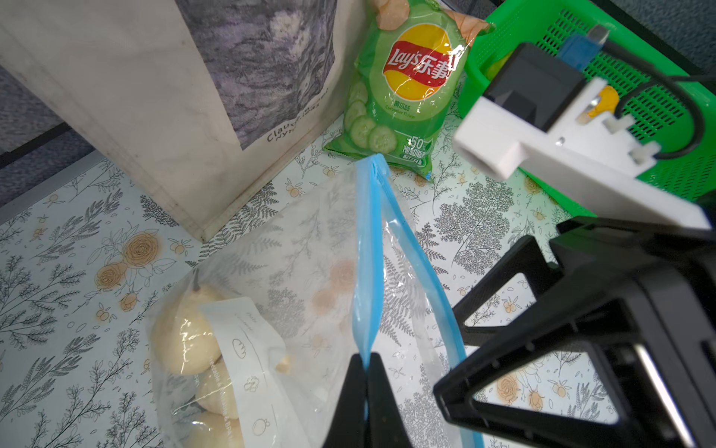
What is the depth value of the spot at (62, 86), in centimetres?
15 centimetres
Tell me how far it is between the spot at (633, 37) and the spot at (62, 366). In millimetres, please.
839 millimetres
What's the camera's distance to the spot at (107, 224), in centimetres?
31 centimetres
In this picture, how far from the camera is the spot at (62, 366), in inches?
10 inches
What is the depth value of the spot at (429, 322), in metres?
0.32 metres
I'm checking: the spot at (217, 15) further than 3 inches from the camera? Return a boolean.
true
